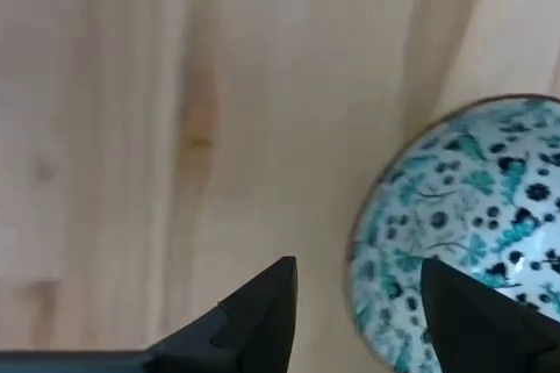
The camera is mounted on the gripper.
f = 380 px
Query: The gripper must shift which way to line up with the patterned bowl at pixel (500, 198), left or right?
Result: Right.
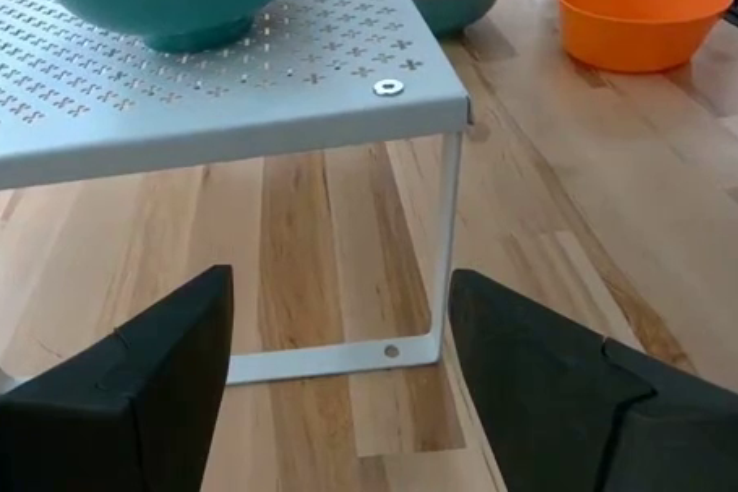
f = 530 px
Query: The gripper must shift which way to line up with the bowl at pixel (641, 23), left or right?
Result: Right.
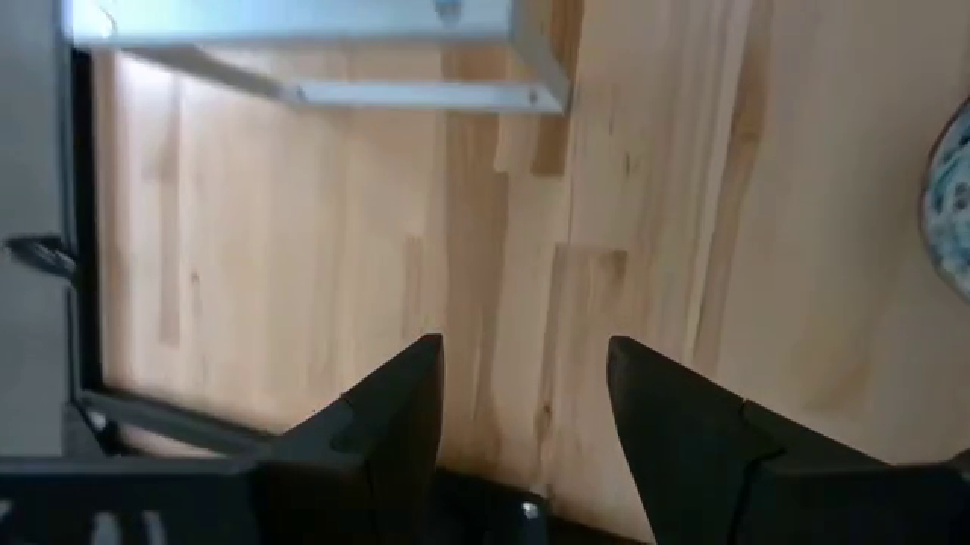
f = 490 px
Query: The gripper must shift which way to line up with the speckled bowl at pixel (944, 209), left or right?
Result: Right.
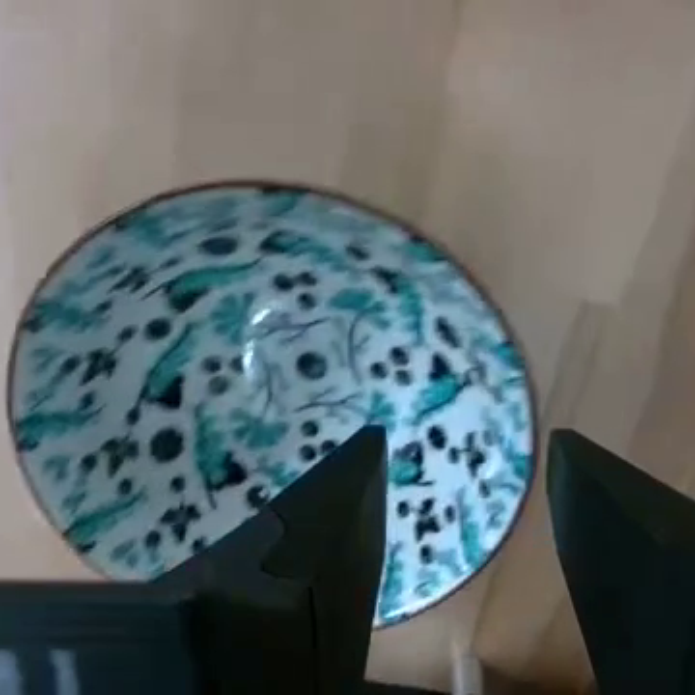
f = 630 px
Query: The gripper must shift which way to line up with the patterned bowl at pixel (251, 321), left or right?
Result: Left.
